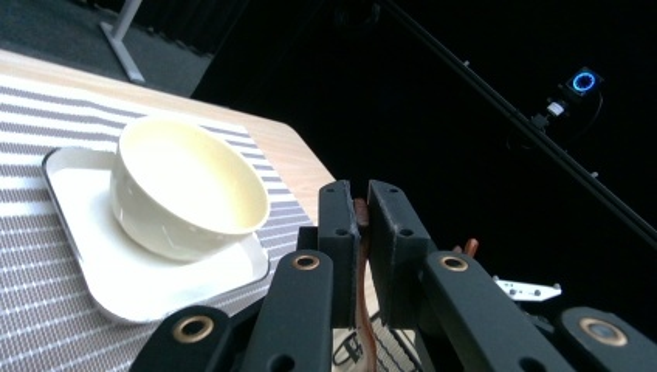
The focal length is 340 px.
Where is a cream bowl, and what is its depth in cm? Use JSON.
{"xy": [189, 200], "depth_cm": 30.2}
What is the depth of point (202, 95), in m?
1.587
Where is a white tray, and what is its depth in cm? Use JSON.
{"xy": [143, 284], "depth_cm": 23.3}
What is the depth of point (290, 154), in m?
0.576
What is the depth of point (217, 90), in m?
1.605
